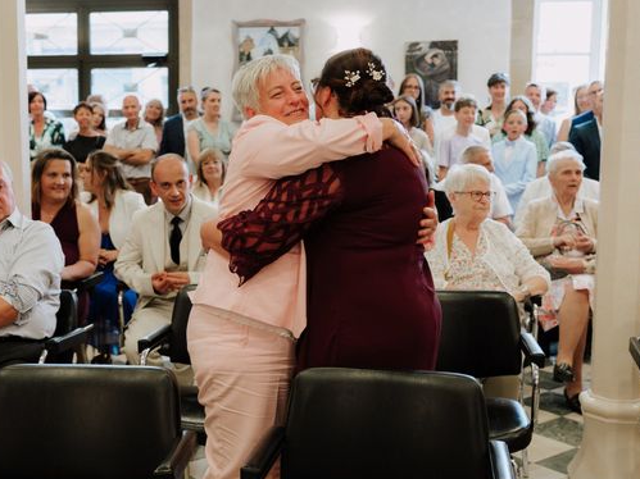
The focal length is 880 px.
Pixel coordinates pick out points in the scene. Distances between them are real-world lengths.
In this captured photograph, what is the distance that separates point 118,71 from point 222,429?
9386 mm

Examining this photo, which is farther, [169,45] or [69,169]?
[169,45]

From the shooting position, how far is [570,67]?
1058 cm

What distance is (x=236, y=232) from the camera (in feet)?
6.51

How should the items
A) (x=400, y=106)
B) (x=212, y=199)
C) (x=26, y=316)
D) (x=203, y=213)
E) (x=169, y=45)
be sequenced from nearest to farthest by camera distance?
(x=26, y=316) → (x=203, y=213) → (x=212, y=199) → (x=400, y=106) → (x=169, y=45)

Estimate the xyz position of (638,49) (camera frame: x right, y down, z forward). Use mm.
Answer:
(1085, -651, 3025)

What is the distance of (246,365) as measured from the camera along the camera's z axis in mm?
2066

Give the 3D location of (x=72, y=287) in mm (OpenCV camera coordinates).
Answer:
(-1135, 221, 3996)

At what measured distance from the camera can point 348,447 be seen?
207 centimetres

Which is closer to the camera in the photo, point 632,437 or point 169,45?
point 632,437

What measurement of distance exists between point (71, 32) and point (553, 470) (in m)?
9.01

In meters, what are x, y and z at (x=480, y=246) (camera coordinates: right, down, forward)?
(0.70, 0.03, 3.85)

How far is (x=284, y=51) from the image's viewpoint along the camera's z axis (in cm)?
1019

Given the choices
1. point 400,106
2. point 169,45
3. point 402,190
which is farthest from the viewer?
point 169,45

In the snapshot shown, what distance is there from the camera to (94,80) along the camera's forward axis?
10904 millimetres

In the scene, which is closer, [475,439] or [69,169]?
[475,439]

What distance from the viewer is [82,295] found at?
13.3 feet

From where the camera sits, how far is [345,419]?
2064 mm

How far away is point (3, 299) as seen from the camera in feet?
9.65

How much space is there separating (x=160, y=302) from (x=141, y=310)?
9 centimetres

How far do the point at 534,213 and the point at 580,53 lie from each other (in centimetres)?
643

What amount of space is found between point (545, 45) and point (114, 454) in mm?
9521

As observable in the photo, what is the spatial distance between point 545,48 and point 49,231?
8.61 metres
